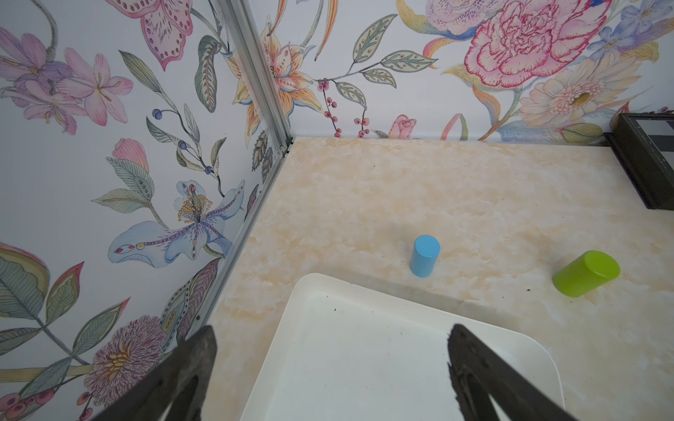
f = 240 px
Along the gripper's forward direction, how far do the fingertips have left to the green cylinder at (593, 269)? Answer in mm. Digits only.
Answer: 126
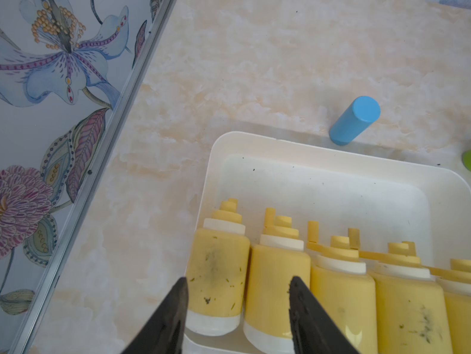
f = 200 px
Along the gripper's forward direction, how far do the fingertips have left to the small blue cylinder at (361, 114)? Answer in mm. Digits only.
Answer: 150
